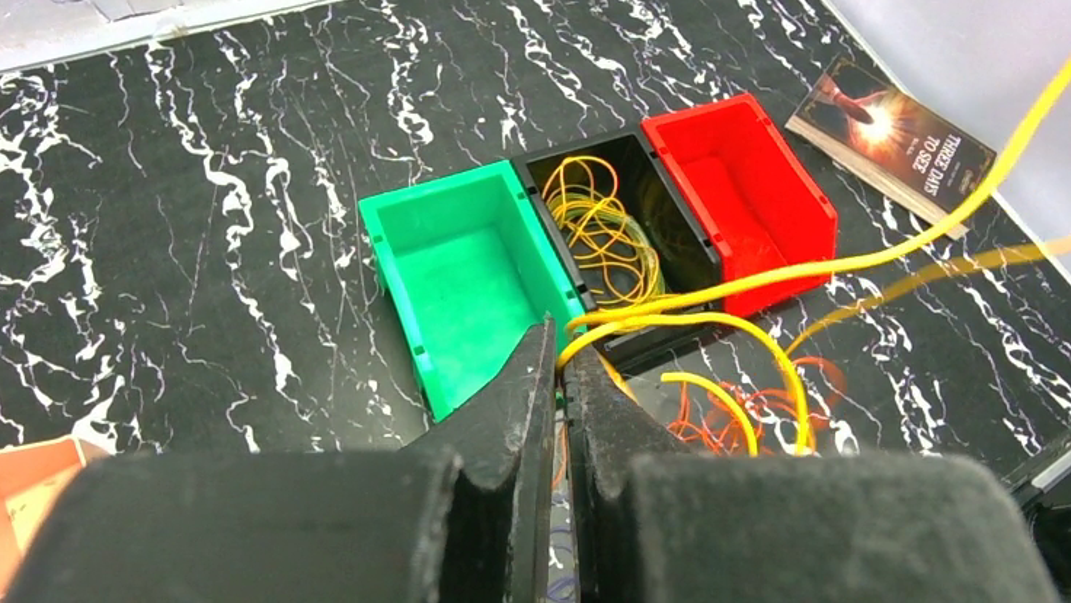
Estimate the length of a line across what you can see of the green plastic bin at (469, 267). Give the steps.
True size ≈ 11.9 cm
Opposite edges: (397, 311), (554, 251)
Size in the image = √((554 - 397)² + (311 - 251)²) = 168 px
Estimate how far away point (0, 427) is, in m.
0.423
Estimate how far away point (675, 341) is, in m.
0.506
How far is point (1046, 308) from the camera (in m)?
0.623
